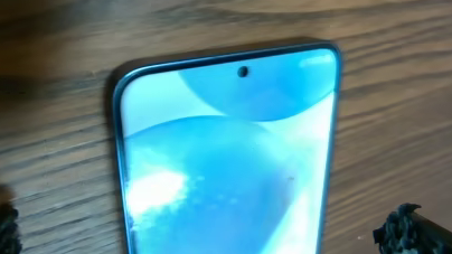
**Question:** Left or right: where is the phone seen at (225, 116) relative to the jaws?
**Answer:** right

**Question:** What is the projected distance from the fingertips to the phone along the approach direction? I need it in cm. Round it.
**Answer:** 3 centimetres

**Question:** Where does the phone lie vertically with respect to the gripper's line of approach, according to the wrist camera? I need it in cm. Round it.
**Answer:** up by 2 centimetres

